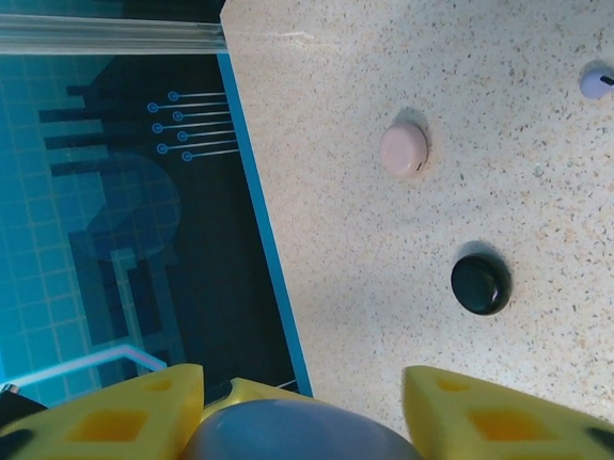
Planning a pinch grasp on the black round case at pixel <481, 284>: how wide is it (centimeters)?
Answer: ~4.5 cm
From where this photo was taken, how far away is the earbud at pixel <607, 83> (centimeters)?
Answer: ~22.8 cm
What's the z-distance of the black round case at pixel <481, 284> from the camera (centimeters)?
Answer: ~31.9 cm
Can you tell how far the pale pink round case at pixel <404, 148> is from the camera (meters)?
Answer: ~0.365 m
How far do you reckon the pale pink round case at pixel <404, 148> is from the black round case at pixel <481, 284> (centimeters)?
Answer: ~13.1 cm
